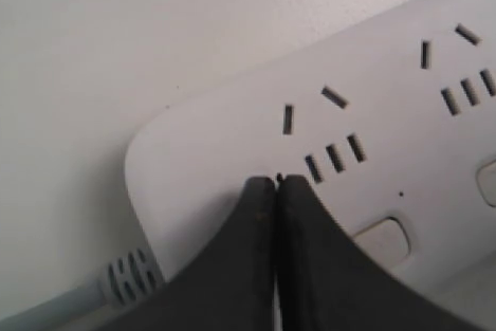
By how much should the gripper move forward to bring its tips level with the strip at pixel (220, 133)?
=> 19 mm
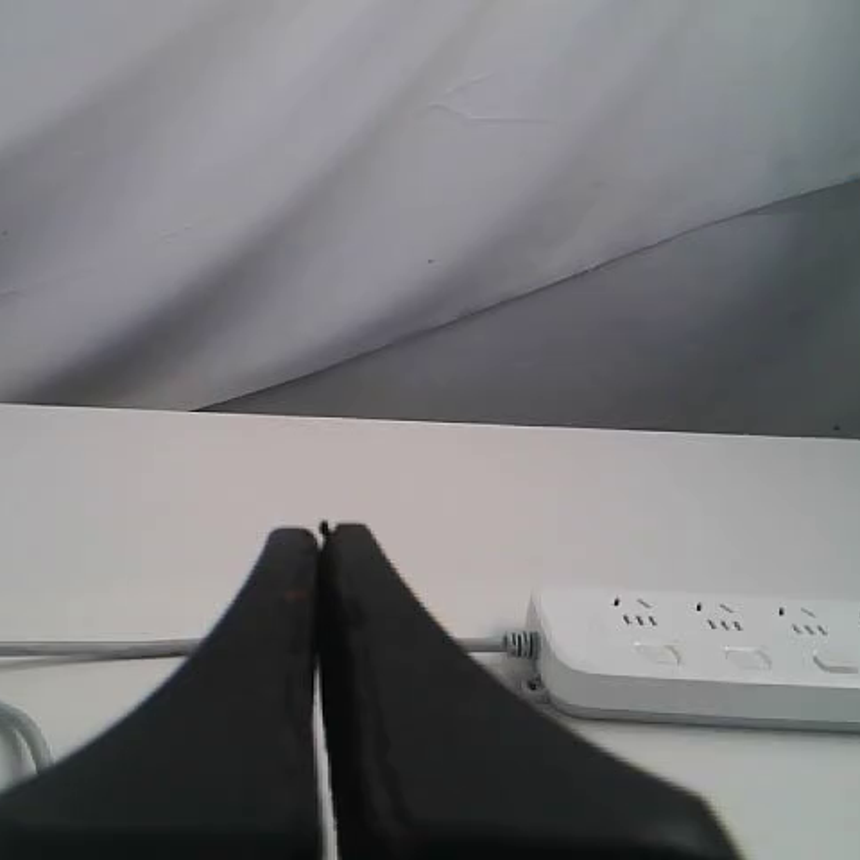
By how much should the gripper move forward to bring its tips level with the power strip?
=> 240 mm
